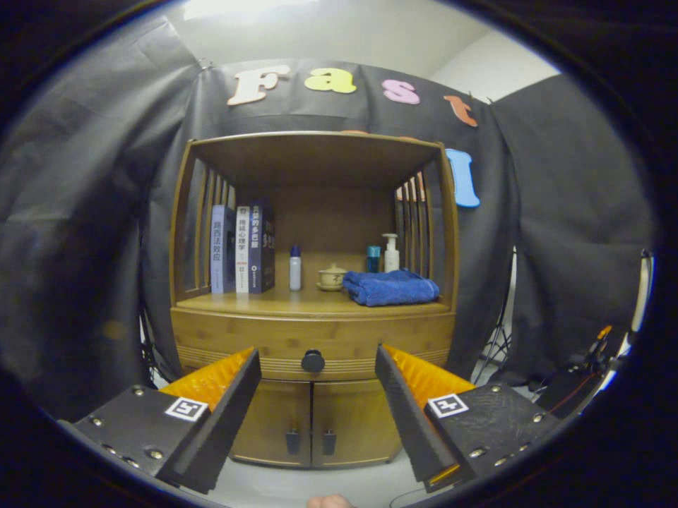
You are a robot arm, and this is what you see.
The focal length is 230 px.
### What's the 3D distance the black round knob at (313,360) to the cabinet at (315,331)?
5.8 centimetres

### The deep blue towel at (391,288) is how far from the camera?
44.3 centimetres

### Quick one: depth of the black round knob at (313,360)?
32.4 centimetres

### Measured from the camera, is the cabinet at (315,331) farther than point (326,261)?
No

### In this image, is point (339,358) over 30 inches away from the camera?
No

